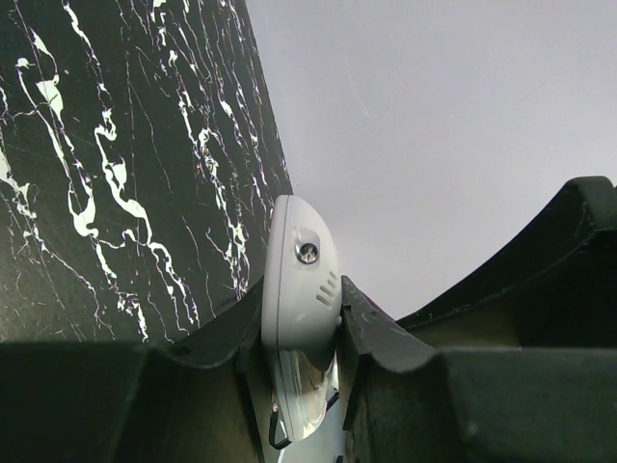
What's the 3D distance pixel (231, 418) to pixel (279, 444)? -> Approx. 0.400 metres
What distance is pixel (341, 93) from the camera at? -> Approx. 0.645 metres
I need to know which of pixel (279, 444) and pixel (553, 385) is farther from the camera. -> Pixel (279, 444)
